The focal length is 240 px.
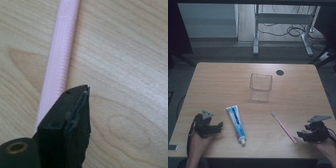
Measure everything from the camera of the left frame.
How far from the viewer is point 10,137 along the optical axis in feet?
0.46

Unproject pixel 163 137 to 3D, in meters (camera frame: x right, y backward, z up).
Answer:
(0.042, -0.118, -0.028)

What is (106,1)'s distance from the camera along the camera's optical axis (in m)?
0.15

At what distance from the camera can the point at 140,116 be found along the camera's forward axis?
125 millimetres

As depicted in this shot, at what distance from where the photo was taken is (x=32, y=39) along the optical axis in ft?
0.52

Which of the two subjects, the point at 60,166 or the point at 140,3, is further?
the point at 140,3

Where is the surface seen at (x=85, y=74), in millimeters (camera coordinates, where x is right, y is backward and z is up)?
(1, -142, 6)

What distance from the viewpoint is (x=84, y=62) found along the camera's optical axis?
0.473 feet

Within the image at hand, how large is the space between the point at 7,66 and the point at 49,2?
0.05 metres

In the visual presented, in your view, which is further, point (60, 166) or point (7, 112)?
point (7, 112)

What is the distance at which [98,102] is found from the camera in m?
0.13

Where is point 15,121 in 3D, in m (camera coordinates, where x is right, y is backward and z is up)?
(-0.037, -0.142, -0.022)

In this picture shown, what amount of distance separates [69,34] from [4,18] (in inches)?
1.96

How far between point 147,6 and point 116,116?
7.4 centimetres

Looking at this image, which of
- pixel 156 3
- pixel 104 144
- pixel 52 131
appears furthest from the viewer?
pixel 156 3

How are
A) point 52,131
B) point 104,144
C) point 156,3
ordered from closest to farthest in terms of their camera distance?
1. point 52,131
2. point 104,144
3. point 156,3

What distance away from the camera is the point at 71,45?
0.482 feet

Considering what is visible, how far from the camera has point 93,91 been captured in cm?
13.7

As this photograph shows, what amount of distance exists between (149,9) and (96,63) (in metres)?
0.05

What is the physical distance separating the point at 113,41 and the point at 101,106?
41 millimetres

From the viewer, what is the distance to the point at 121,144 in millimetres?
123

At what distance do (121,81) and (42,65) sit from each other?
0.163 ft
